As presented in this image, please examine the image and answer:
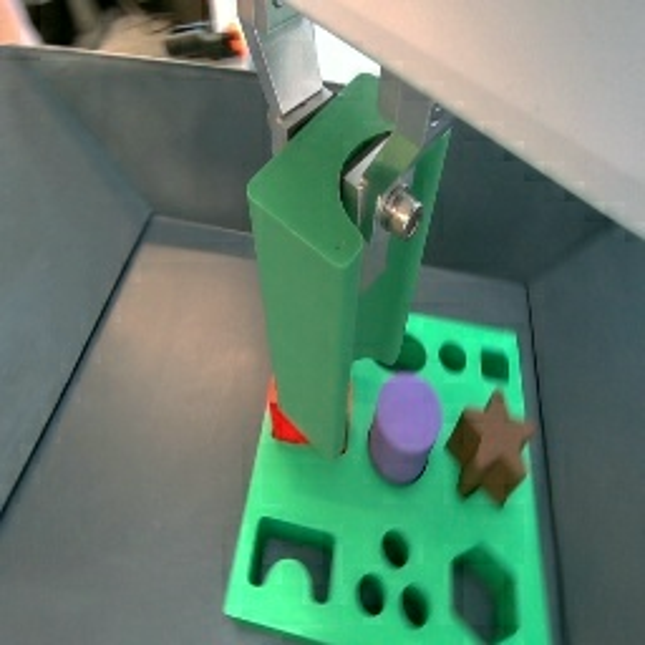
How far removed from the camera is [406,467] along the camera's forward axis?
0.302m

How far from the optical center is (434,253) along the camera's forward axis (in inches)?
19.00

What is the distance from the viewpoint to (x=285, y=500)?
318 mm

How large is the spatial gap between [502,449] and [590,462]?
0.128 m

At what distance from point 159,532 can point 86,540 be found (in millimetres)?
65

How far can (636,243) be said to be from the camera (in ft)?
1.267

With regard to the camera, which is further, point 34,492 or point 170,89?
point 170,89

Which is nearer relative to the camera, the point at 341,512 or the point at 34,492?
the point at 341,512

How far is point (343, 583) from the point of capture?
0.291m

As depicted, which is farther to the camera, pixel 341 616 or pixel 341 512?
pixel 341 512

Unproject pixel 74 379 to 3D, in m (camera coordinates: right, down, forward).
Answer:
(-0.262, 0.046, 0.424)

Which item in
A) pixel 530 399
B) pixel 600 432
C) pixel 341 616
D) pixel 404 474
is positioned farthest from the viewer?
pixel 530 399

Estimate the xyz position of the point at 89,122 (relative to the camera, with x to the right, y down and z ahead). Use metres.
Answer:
(-0.280, -0.187, 0.483)

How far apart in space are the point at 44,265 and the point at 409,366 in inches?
15.90

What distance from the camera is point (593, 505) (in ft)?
1.087

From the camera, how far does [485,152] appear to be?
0.414m

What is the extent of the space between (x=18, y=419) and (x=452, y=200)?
1.584 feet

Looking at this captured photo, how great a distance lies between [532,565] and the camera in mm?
295

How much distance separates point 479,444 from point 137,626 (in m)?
0.296

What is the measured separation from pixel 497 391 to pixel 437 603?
0.127m

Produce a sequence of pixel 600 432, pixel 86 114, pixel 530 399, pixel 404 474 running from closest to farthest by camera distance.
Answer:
1. pixel 404 474
2. pixel 600 432
3. pixel 530 399
4. pixel 86 114

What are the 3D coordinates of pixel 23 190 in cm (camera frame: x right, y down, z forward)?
(-32.0, -10.9, 42.8)

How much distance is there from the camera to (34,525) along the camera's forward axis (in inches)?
14.06
